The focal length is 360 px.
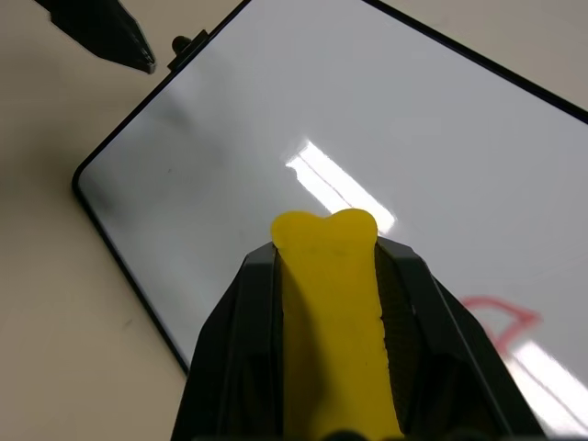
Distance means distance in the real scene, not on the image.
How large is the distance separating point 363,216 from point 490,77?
14.8cm

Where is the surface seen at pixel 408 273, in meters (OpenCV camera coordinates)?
(0.026, 0.011, 0.078)

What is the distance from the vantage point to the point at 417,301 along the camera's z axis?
7.0 cm

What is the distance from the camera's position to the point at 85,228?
0.720 feet

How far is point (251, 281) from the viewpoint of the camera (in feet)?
0.262

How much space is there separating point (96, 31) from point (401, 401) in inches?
6.78

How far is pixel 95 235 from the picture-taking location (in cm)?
21.8

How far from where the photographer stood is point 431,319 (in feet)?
0.218

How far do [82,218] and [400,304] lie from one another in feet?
0.695

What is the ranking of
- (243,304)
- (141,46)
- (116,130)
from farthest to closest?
(116,130) → (141,46) → (243,304)

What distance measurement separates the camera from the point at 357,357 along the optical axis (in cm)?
8.2

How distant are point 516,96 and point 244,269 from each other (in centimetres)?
17.9

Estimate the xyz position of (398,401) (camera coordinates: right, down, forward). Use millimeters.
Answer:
(23, 38, 75)

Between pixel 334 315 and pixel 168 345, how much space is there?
137mm

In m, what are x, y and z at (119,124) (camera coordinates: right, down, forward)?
(-0.111, -0.063, 0.236)

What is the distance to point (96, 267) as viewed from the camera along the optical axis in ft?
0.680

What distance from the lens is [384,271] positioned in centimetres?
8.6

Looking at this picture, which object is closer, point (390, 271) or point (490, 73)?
point (390, 271)

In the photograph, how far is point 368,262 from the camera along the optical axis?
9.3 centimetres

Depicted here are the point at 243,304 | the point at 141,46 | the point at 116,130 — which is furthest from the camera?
the point at 116,130

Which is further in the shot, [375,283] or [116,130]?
[116,130]

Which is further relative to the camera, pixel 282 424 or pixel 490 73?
pixel 490 73

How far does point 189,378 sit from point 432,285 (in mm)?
50
